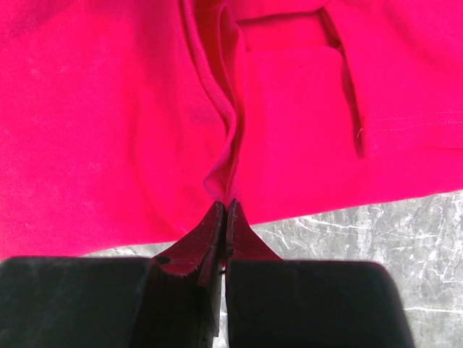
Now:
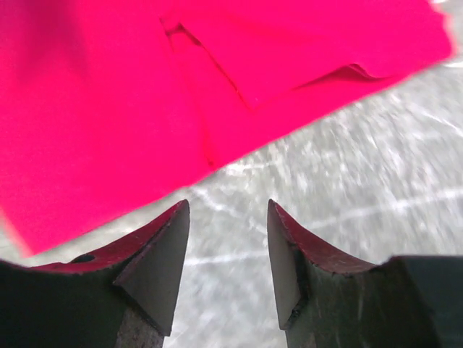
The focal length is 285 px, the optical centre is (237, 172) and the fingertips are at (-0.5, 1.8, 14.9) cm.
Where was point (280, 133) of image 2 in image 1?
[384, 197]
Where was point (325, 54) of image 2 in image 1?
out of view
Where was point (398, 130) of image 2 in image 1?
out of view
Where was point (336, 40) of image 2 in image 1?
out of view
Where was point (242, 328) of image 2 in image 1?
out of view
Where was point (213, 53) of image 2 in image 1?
[351, 66]
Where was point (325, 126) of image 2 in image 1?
[438, 202]
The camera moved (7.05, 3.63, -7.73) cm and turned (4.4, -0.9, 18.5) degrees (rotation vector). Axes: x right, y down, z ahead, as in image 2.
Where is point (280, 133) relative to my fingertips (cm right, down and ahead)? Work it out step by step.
In image 1: (384, 197)
Lens distortion: small
Without the rotation = (384, 197) rotated by (-4.4, 0.9, -18.5) degrees = (394, 170)
Parallax in x = 394 - 280 = 114 px
Pixels from centre = 394 - 237 = 157 px
Depth = (focal length * move right - pixels from centre * move ahead) / parallax = (285 * 7.05 - 157 * (-7.73)) / 114 = (2009.25 - (-1213.61)) / 114 = 3222.86 / 114 = 28.3 cm
Right of the camera = (x - centre x) * depth / focal length = (280 - 237) * 28.3 / 285 = 4.3 cm
Down from the camera = (y - centre y) * depth / focal length = (133 - 172) * 28.3 / 285 = -3.9 cm
From the fingertips = (right, down, depth) - fingertips = (4.3, -3.9, 28.3) - (-0.5, 1.8, 14.9) = (4.8, -5.7, 13.4) cm
Between the fingers? no
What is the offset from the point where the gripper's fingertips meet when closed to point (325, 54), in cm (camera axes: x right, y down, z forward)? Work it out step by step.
In image 1: out of view, so can't triangulate
Estimated depth ≈ 24.9 cm
Right of the camera = (x - centre x) * depth / focal length = (325 - 237) * 24.9 / 285 = 7.7 cm
Down from the camera = (y - centre y) * depth / focal length = (54 - 172) * 24.9 / 285 = -10.3 cm
From the fingertips = (right, down, depth) - fingertips = (7.7, -10.3, 24.9) - (-0.5, 1.8, 14.9) = (8.2, -12.1, 10.0) cm
Between the fingers? no
